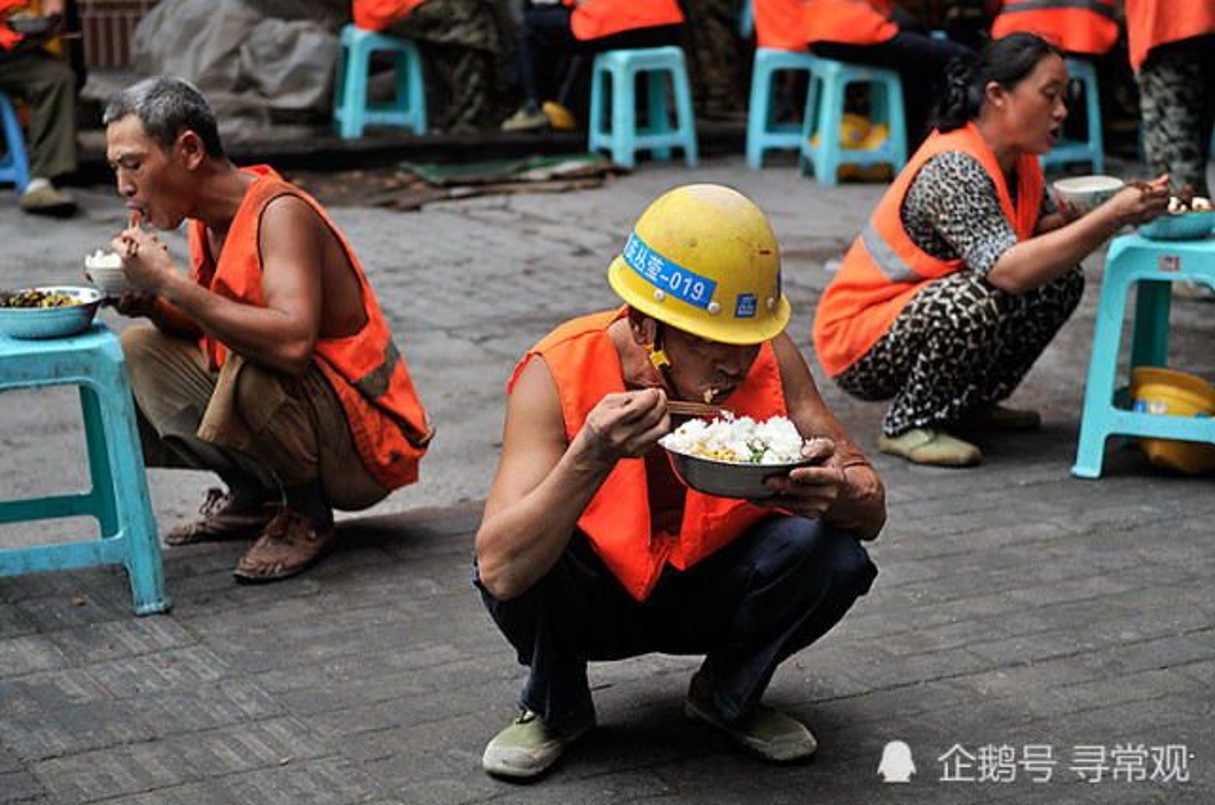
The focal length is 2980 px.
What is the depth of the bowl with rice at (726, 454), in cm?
498.7
